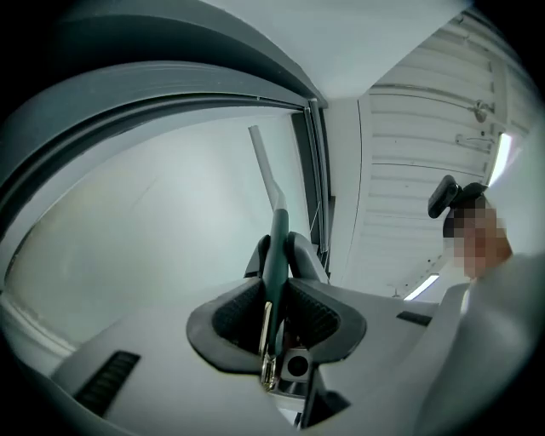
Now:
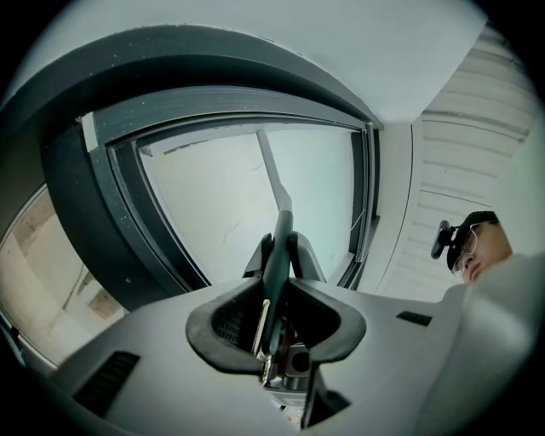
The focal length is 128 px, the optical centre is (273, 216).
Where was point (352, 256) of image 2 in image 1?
[316, 248]
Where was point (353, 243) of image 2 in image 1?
[315, 235]
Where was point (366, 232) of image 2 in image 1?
[326, 223]
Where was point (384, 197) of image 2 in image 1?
[336, 175]
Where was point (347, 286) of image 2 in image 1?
hidden
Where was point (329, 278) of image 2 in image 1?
hidden
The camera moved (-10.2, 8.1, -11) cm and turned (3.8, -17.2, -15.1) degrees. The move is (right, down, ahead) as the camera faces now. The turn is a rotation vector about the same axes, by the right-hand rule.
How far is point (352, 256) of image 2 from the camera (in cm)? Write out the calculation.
In image 1: (316, 248)
Lens distortion: too large to triangulate
Depth ≈ 82.2 cm
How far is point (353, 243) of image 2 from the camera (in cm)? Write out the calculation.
In image 1: (315, 235)
Lens distortion: too large to triangulate
Depth ≈ 78.0 cm
